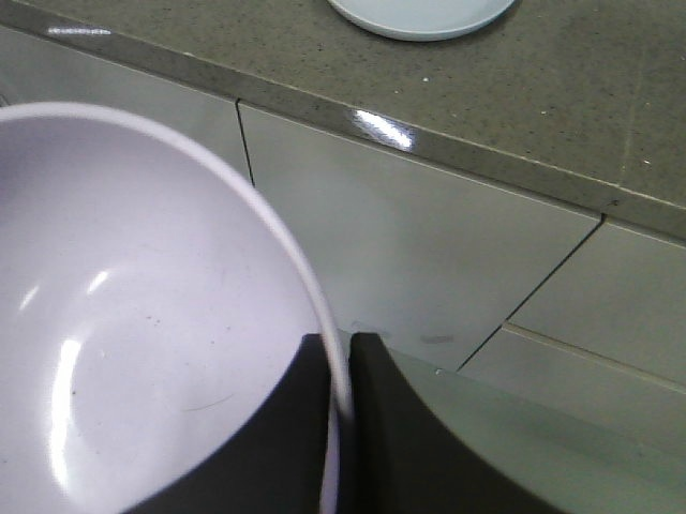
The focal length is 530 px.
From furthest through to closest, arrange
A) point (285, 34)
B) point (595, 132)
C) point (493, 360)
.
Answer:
point (493, 360) > point (285, 34) > point (595, 132)

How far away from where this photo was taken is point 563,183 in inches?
18.72

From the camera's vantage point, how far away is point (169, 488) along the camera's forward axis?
0.06 metres

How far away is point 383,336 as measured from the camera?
3.474ft

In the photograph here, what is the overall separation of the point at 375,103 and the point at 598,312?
0.39m

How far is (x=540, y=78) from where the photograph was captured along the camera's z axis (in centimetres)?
50.2

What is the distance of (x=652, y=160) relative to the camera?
0.47m

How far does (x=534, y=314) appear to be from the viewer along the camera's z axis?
72.5cm

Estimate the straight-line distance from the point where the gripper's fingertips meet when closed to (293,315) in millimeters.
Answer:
25

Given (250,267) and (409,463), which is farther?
(250,267)

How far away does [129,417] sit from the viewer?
15.3 cm

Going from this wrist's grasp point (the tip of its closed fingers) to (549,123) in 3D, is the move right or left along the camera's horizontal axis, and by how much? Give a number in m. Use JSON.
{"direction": "right", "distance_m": 0.186}

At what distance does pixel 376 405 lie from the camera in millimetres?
85

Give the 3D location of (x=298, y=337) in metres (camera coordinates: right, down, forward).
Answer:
(-0.011, 0.026, 0.138)

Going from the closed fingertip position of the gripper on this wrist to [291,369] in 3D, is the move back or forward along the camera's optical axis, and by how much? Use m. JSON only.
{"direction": "back", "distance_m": 0.023}

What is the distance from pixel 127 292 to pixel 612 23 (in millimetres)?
562

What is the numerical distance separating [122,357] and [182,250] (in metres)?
0.04

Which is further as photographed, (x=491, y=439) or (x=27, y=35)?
(x=491, y=439)

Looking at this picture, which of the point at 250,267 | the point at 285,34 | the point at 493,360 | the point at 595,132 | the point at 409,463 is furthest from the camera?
the point at 493,360

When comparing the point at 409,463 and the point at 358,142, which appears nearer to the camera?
the point at 409,463

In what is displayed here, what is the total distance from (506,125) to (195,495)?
0.47 meters

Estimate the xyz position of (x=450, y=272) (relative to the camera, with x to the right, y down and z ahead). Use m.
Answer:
(0.148, 0.044, 0.719)

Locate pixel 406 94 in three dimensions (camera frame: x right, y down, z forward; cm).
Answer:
(6.0, -13.6, 49.4)

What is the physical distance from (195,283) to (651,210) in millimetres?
440

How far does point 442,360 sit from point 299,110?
26.46 inches

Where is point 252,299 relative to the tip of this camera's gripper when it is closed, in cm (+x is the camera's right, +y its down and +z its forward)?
(-2.5, -1.4, 2.5)

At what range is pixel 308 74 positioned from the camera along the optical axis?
0.51 meters
